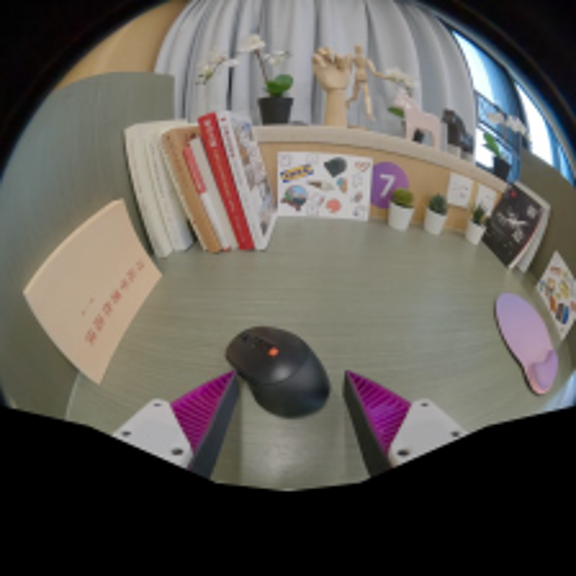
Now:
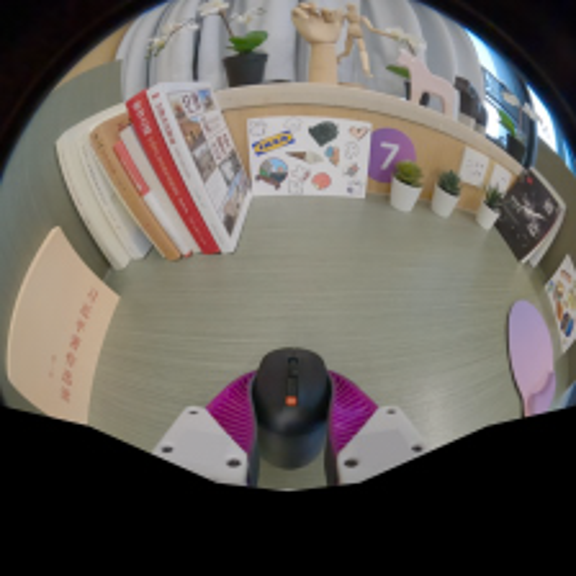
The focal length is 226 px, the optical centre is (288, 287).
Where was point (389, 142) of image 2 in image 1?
[387, 174]
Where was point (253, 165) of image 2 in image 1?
[280, 190]
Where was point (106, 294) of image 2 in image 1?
[151, 269]
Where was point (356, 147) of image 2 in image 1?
[360, 178]
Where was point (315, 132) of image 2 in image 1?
[328, 165]
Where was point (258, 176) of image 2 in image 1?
[283, 199]
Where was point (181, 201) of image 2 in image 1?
[230, 203]
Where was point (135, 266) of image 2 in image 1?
[176, 255]
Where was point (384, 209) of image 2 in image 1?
[384, 229]
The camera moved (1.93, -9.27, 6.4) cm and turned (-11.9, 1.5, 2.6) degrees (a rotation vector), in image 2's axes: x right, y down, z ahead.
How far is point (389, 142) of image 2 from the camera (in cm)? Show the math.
Match in image 1: (387, 174)
Lens distortion: too large to triangulate
Depth ≈ 31.2 cm
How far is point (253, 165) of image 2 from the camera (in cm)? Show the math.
Match in image 1: (280, 190)
Lens distortion: too large to triangulate
Depth ≈ 35.0 cm
